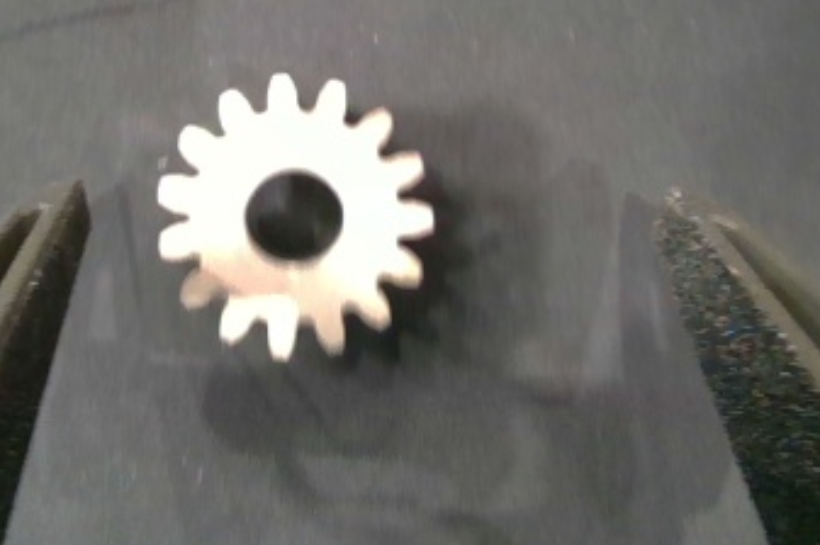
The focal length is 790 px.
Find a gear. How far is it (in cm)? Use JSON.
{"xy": [288, 142], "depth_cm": 12.2}
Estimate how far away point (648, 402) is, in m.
0.149
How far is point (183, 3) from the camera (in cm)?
14.3
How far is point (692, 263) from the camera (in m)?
0.114
